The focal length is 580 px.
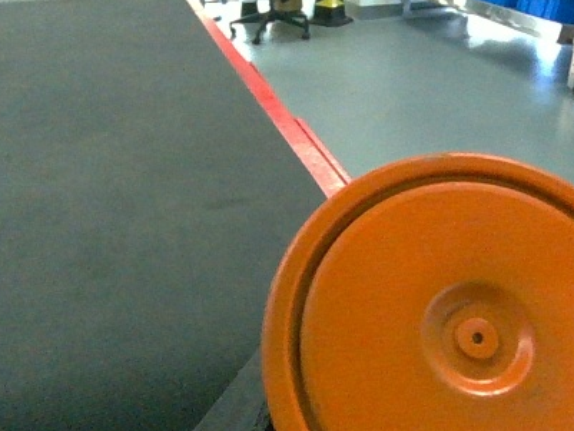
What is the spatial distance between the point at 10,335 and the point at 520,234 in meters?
0.440

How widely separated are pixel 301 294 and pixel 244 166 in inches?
23.14

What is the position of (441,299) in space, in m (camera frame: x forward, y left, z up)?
(0.064, -0.018, -0.010)

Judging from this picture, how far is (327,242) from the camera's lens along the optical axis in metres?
0.067

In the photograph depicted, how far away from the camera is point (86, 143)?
723 millimetres

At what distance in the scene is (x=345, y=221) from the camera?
6.7 cm

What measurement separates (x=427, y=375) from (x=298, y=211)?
1.641ft

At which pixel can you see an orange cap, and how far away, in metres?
(473, 348), 0.064 metres

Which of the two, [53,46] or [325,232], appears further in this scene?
[53,46]

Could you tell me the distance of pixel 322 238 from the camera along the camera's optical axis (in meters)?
0.067

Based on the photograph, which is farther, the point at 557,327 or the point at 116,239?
the point at 116,239

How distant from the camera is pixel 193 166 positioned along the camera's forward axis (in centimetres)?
65.6

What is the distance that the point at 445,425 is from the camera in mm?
63

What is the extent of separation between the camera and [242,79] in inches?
36.35

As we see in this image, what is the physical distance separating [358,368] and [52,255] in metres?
0.496

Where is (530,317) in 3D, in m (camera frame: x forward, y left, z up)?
(0.063, -0.028, -0.012)

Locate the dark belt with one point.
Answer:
[43,171]

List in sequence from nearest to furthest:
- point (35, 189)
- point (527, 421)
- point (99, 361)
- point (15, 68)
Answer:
point (527, 421) < point (99, 361) < point (35, 189) < point (15, 68)

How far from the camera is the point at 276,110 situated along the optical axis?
799mm
